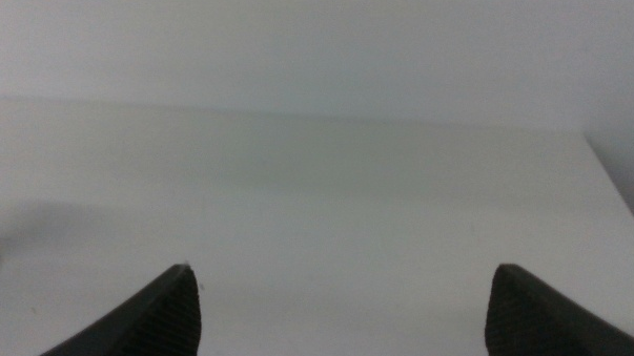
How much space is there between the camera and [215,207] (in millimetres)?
473

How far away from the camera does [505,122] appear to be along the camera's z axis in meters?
0.63

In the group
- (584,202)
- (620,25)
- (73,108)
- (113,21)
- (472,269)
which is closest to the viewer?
(472,269)

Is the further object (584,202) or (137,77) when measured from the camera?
(137,77)

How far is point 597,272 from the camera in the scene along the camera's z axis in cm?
39.1

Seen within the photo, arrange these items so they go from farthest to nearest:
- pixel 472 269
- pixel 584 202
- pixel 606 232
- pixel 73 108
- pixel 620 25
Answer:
pixel 73 108 > pixel 620 25 > pixel 584 202 > pixel 606 232 > pixel 472 269

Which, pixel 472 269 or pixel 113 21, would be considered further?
pixel 113 21

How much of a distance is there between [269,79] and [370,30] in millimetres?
150

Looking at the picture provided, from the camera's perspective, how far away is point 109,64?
0.68 meters

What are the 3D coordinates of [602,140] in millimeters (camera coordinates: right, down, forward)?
(366, -48, 615)

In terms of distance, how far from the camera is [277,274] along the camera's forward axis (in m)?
0.39

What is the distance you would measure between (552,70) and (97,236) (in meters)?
0.54

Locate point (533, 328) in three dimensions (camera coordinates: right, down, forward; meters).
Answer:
(0.044, 0.030, 0.097)

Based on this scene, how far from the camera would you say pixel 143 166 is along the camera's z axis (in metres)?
0.55

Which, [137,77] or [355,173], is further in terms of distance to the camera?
[137,77]

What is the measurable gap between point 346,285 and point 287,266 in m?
0.05

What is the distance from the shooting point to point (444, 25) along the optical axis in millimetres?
576

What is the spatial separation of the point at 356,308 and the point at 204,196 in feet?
0.70

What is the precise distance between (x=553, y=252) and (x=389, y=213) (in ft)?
0.47

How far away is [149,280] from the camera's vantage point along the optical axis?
380mm

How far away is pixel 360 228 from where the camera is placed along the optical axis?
1.445 ft

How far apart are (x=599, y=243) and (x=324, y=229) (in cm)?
24.4

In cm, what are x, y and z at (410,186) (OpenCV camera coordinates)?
(10.0, 0.9, 50.7)
